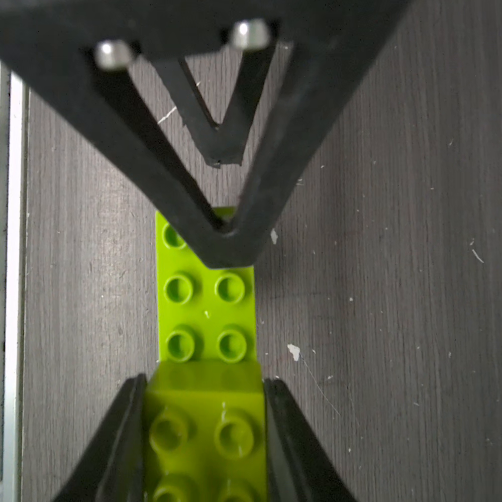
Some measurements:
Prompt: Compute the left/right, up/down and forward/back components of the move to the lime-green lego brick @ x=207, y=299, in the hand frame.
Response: Should be 0.1 inches to the left, 0.7 inches up and 0.7 inches forward.

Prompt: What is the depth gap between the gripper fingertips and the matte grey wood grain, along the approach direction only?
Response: About 4.5 inches.

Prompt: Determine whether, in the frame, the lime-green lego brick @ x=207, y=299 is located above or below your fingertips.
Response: In the frame, the lime-green lego brick @ x=207, y=299 is above the fingertips.

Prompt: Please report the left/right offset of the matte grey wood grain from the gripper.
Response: Maybe 6.8 inches to the right.

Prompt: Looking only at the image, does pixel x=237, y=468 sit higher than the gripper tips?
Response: No.

